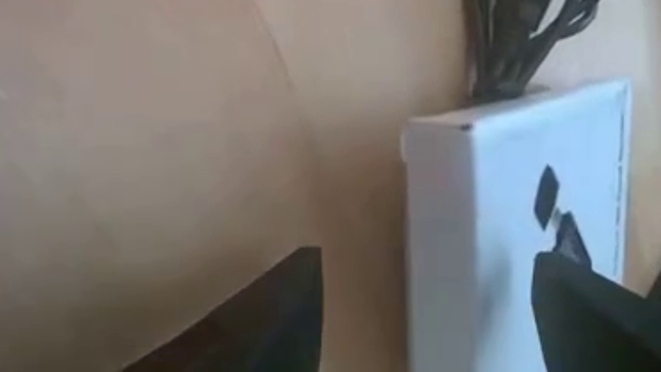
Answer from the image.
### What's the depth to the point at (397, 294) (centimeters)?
14.5 cm.

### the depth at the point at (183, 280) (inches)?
4.3 in.

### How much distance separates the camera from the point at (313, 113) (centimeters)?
12.8 cm.

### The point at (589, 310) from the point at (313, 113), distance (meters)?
0.071 m.

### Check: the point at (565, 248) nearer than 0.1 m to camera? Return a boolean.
False

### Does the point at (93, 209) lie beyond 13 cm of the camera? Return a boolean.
False

